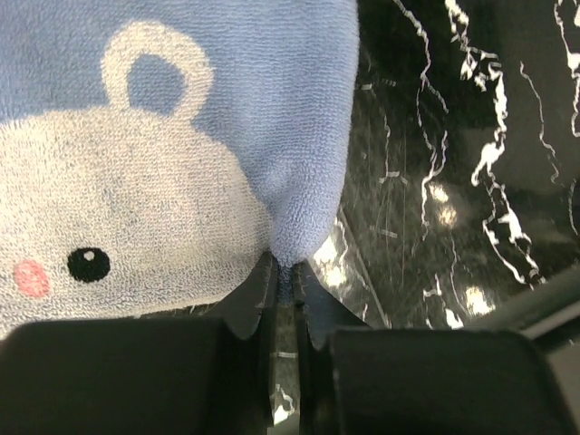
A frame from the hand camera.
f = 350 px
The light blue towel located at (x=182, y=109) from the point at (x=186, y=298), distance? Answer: approx. 7.3 centimeters
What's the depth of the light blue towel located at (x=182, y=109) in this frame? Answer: approx. 12.7 centimeters
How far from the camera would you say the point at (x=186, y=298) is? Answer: approx. 14.2 centimeters
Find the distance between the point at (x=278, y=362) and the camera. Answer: approx. 17.0 centimeters
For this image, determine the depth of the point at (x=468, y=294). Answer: approx. 18.0 centimeters
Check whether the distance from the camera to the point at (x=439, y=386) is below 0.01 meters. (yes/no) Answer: no
